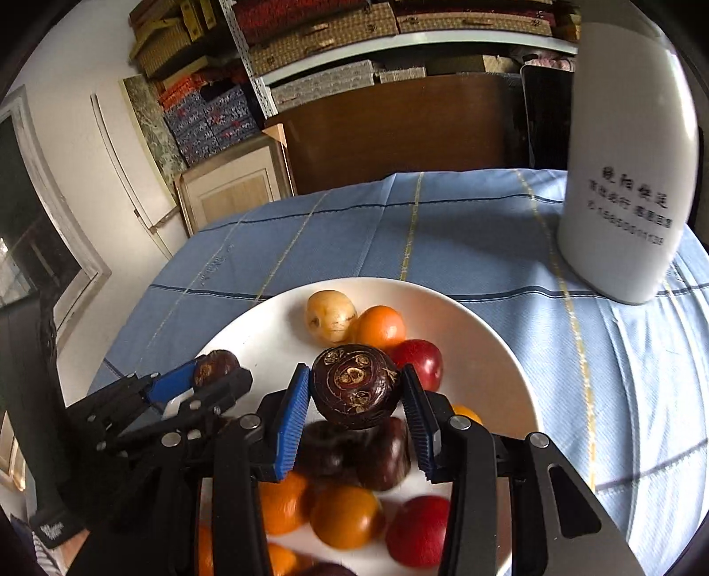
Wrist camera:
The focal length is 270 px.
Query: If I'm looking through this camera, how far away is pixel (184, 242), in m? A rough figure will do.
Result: 1.22 m
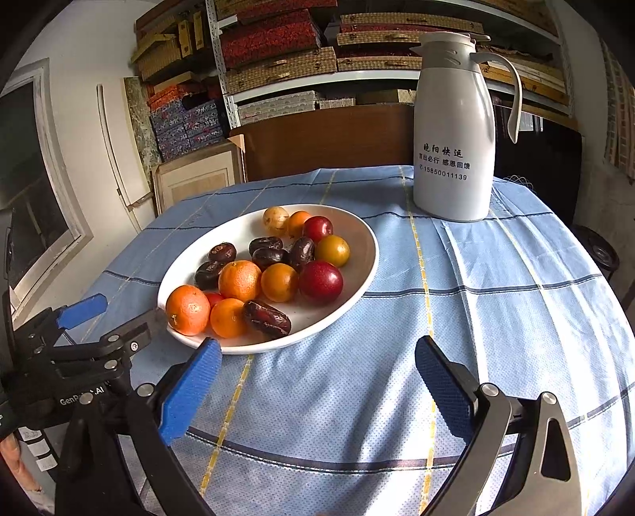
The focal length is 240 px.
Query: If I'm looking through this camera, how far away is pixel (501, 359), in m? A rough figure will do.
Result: 0.16 m
